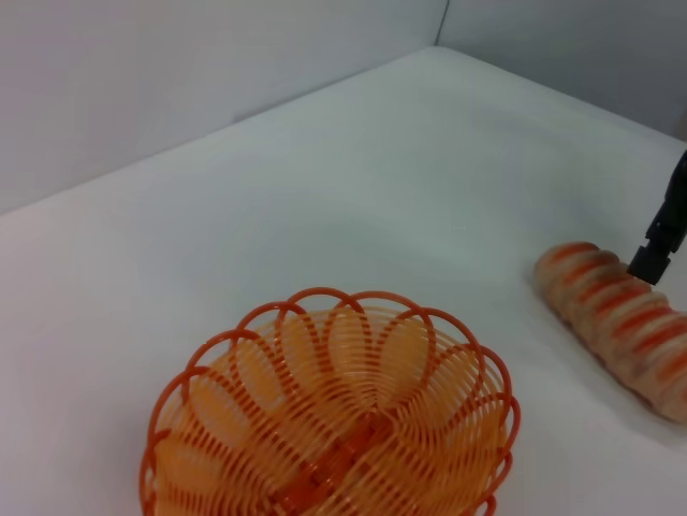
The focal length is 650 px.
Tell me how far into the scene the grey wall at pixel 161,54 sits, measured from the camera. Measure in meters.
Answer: Roughly 0.44 meters
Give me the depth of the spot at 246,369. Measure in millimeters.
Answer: Roughly 307 millimeters
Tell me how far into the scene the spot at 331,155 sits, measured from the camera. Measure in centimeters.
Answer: Roughly 54 centimeters
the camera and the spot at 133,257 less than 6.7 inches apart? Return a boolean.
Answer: False
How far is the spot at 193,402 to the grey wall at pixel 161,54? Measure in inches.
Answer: Roughly 10 inches
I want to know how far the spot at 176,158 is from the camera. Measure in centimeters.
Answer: Roughly 49 centimeters
